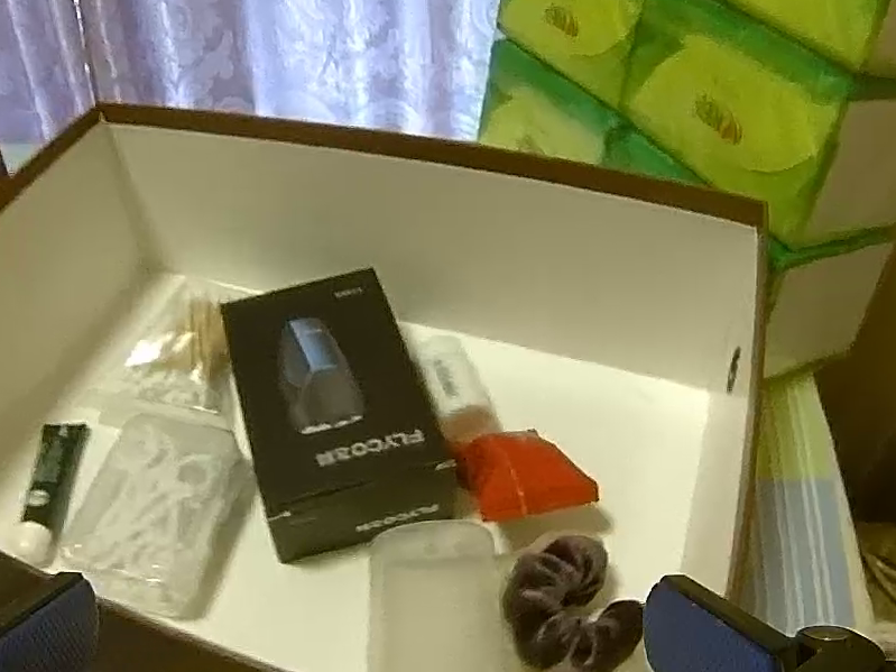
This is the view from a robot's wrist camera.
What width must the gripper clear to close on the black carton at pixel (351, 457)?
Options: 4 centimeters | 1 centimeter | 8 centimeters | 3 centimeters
8 centimeters

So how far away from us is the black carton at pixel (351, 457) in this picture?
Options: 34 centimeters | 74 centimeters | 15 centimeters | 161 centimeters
34 centimeters

